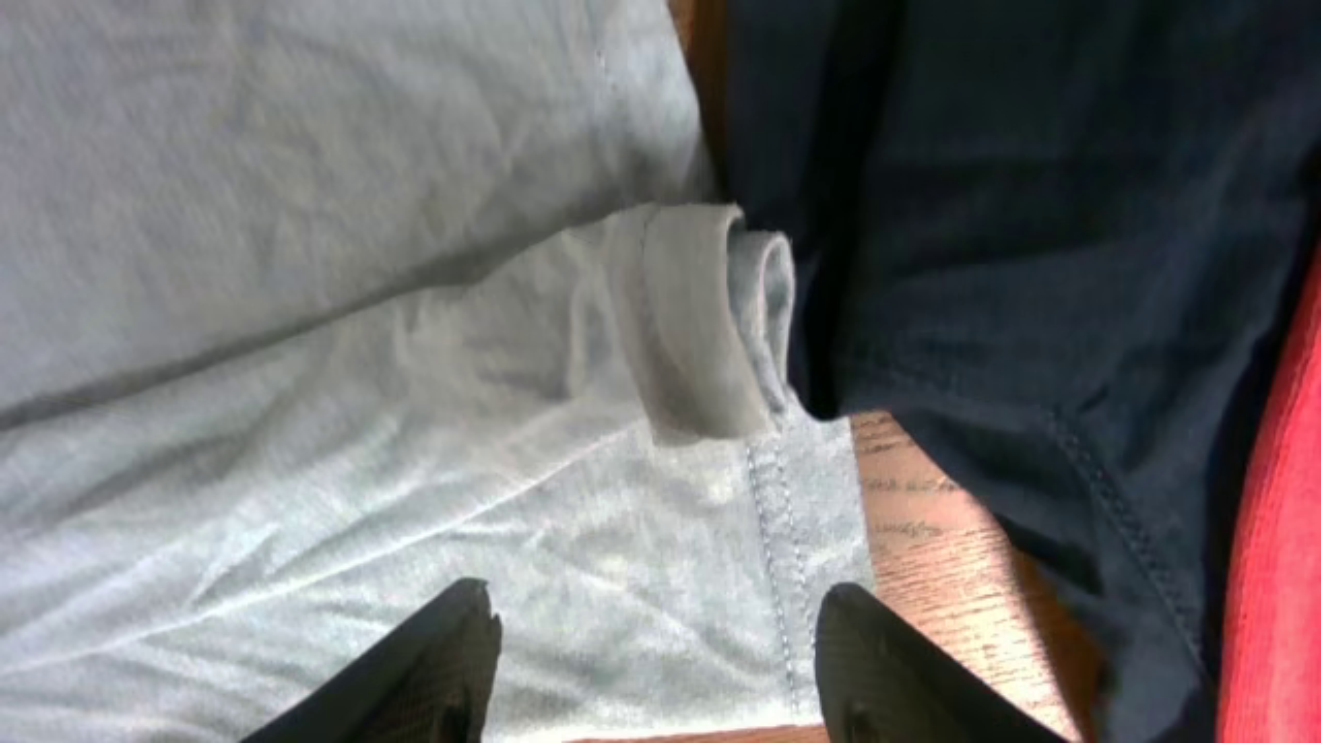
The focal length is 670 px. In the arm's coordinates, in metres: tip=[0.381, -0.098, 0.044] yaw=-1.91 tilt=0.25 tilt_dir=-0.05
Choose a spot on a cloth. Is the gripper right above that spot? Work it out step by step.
Cloth: at (1020, 166)
Spot straight below the gripper: (673, 480)
Error right in the picture ~ 0.055 m
Error up in the picture ~ 0.064 m
Picture right, in the arm's axes = (cos(yaw), sin(yaw)) = (cos(-1.91), sin(-1.91)) = (-0.333, -0.943)
Picture up, in the arm's axes = (-sin(yaw), cos(yaw)) = (0.943, -0.333)
Move = error right * picture right + error up * picture up = 0.055 * (-0.333, -0.943) + 0.064 * (0.943, -0.333) = (0.042, -0.073) m
Target = tip + move = (0.381, -0.098) + (0.042, -0.073) = (0.423, -0.171) m
Length of the move = sqrt(0.042**2 + (-0.073)**2) = 0.084 m
Lined up (within 0.02 m)? 0.084 >= 0.02, so no
